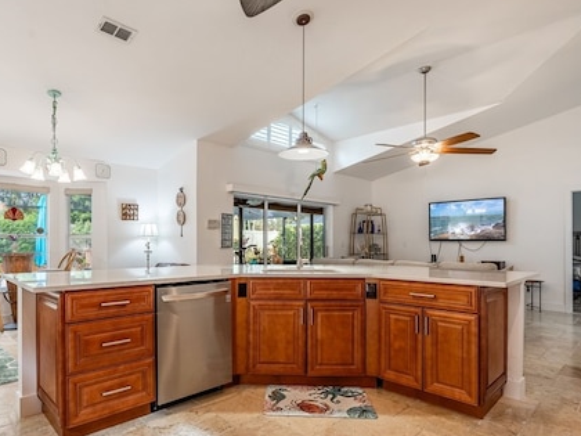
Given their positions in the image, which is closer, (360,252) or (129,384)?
(129,384)

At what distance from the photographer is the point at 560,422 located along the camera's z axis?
2377 millimetres

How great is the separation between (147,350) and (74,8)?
97.7 inches

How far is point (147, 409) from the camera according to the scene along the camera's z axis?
2.15 meters

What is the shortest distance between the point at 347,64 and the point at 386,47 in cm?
39

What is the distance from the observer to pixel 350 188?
27.0ft

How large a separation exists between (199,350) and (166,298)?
1.55ft

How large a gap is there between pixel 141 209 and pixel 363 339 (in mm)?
4167

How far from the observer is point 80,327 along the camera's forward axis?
1.87m

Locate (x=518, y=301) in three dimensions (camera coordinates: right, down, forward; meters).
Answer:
(1.58, 0.60, 2.72)

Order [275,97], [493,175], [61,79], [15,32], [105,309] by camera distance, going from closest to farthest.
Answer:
[105,309]
[15,32]
[61,79]
[275,97]
[493,175]

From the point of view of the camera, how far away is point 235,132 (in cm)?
501

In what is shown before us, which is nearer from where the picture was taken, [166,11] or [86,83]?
[166,11]

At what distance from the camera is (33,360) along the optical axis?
2.12 metres

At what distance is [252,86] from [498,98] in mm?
3856

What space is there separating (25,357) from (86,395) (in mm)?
655

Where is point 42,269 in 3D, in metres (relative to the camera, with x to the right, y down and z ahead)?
(-3.59, 0.74, 4.75)

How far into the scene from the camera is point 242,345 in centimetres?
268

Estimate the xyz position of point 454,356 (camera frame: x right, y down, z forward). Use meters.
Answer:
(1.02, 0.89, 2.39)

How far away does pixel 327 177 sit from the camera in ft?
24.6

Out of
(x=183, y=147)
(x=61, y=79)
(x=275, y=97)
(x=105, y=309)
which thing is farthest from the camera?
(x=183, y=147)

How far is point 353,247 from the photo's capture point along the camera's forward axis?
322 inches

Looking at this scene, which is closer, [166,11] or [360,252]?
[166,11]
